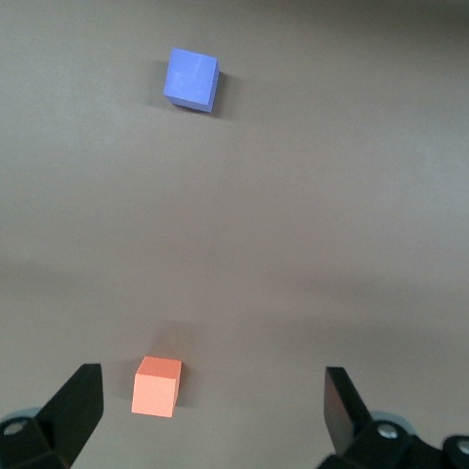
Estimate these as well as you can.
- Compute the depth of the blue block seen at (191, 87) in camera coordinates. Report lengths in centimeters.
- 49.0 centimeters
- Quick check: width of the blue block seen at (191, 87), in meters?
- 0.064 meters
